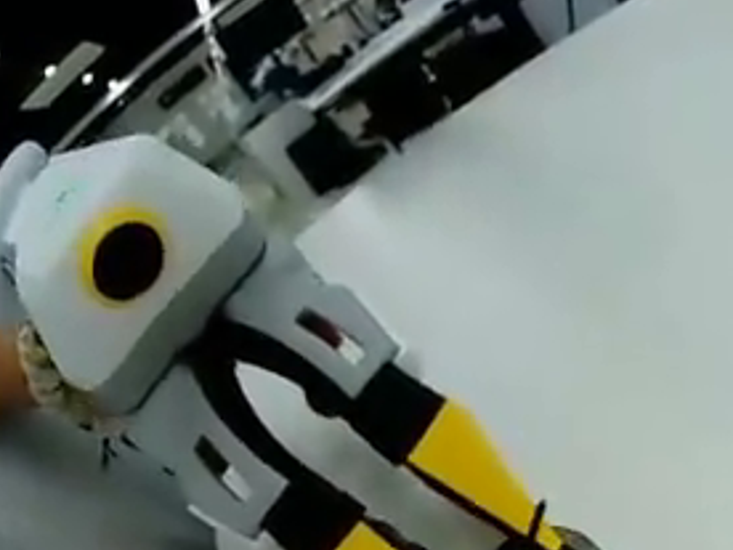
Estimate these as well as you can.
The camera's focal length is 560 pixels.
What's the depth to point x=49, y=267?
It's 5.3 in away.
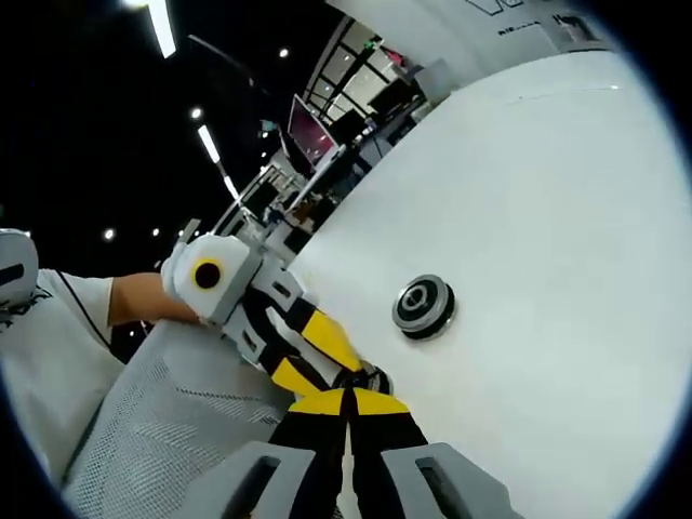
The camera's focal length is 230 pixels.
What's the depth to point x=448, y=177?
It's 10.1 in away.
